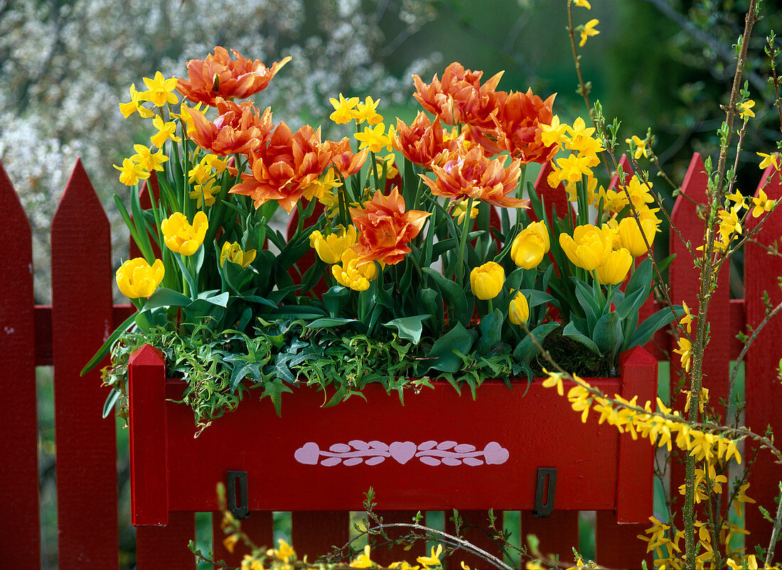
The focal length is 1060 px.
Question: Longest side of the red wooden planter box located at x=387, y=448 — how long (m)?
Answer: 0.497 meters

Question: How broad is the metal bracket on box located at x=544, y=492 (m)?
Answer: 0.018 meters

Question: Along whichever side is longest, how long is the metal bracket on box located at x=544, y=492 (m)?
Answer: 0.049 meters

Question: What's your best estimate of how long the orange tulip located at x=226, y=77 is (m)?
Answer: 0.109 meters

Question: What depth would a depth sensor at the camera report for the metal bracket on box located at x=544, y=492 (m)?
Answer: 1.025 meters

